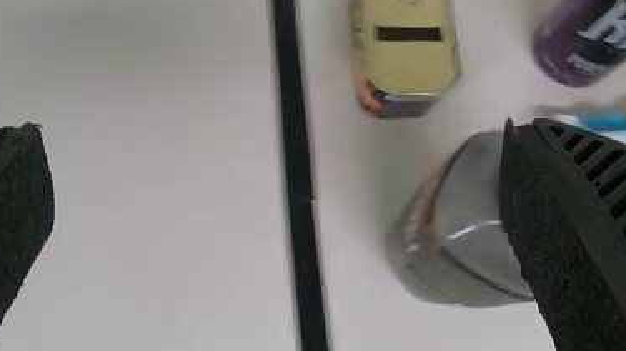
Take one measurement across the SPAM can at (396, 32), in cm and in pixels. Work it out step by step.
Real size ≈ 6.1 cm
Opposite edges: (353, 35), (452, 29)
Apparent size = √((452 − 353)² + (35 − 29)²) = 99 px
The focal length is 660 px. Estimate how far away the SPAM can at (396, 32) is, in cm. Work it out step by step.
Distance = focal length × real size ÷ apparent size = 660 × 6.1 ÷ 99 = 40.7 cm
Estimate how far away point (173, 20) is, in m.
0.430
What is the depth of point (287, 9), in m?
0.445
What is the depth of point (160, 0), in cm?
43.4
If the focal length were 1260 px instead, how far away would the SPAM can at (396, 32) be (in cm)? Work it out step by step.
Distance = focal length × real size ÷ apparent size = 1260 × 6.1 ÷ 99 = 77.6 cm
